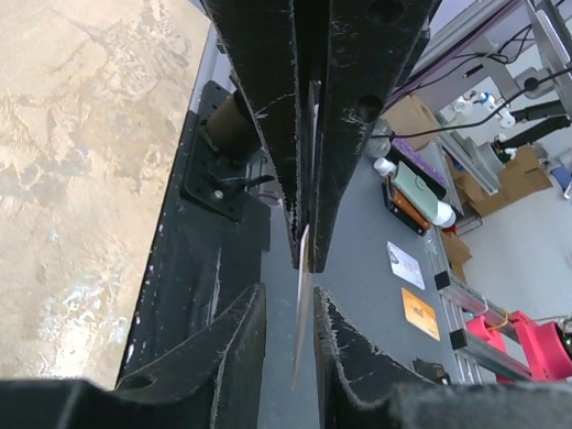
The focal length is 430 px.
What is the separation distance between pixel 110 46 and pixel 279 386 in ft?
1.256

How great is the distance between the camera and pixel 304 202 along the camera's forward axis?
0.152m

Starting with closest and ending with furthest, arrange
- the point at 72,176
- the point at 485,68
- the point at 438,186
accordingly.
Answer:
1. the point at 72,176
2. the point at 485,68
3. the point at 438,186

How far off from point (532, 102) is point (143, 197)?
1372 mm

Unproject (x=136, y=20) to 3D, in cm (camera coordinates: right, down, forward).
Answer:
(-17.5, -22.9, 51.9)

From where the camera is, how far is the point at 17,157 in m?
0.324

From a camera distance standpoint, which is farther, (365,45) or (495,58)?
(495,58)

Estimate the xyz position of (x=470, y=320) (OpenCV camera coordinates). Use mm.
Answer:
(340, 196, 765)

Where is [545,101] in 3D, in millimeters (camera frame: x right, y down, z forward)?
(830, -362, 1323)

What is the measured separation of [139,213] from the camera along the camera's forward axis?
0.377 meters

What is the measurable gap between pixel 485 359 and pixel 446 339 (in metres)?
0.087

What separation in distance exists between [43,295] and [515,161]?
9.384 ft

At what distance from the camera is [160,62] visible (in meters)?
0.511

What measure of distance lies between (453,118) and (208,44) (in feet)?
3.252

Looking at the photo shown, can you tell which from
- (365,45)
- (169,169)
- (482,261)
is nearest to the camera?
(365,45)

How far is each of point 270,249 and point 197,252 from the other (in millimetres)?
97

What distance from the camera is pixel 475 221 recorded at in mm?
2905

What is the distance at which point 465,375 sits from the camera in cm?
65.3

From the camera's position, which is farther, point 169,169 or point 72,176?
point 169,169

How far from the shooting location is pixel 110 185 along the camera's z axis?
370 mm

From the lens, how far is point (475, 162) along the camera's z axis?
1431mm

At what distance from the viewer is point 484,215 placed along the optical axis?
2879mm
